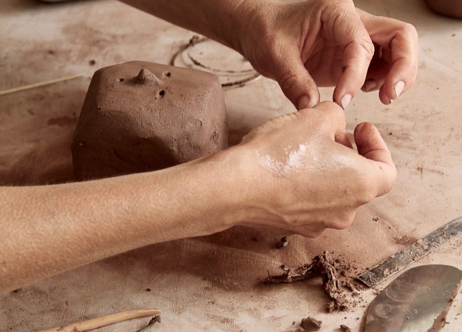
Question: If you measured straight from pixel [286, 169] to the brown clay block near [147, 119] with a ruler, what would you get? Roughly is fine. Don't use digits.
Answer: twelve centimetres

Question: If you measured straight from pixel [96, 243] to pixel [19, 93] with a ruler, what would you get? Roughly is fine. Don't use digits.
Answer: twenty-eight centimetres

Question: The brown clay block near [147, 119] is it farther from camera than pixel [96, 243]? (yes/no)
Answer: yes

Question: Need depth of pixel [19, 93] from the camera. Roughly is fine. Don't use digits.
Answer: sixty-five centimetres

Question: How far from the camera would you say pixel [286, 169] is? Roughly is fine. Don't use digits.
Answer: forty-four centimetres

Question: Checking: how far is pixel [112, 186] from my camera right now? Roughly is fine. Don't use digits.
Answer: forty-two centimetres

